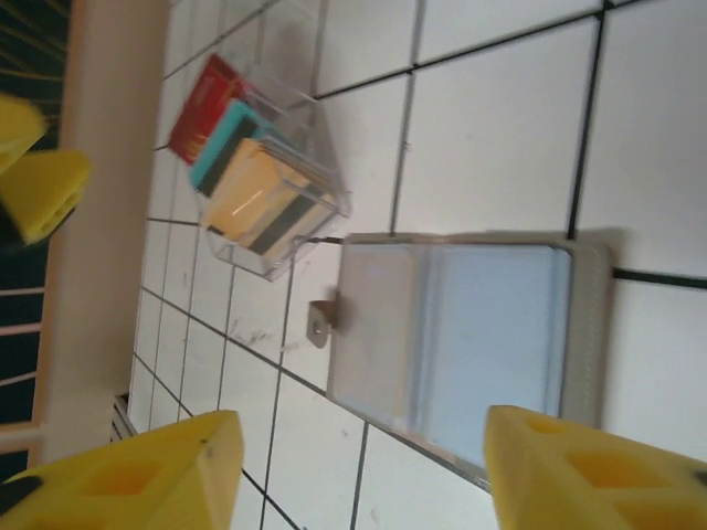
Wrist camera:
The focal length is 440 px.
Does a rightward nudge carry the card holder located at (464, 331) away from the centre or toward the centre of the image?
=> Away from the centre
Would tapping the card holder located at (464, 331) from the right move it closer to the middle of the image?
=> Yes
